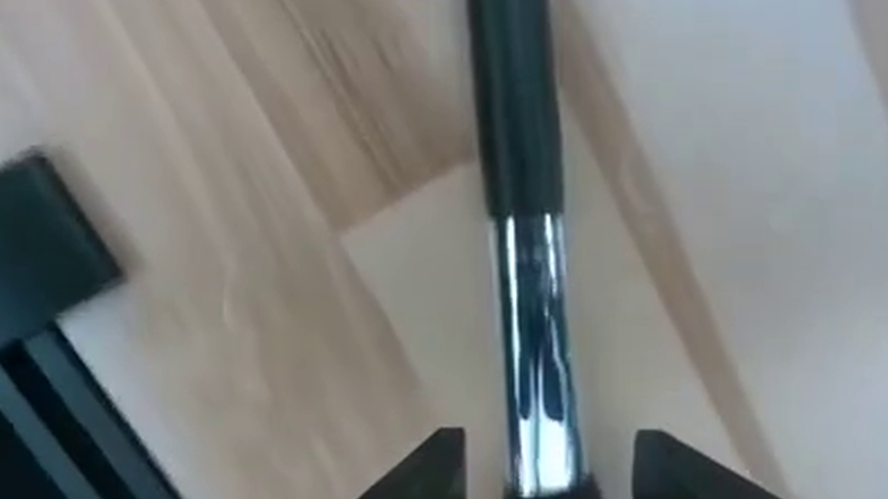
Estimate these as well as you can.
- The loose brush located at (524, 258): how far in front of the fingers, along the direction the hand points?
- 0.3 in
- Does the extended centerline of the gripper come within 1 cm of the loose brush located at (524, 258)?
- no
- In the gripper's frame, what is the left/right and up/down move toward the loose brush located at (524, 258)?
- 0.2 in to the left / 1.1 in up
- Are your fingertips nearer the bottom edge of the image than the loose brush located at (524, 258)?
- yes
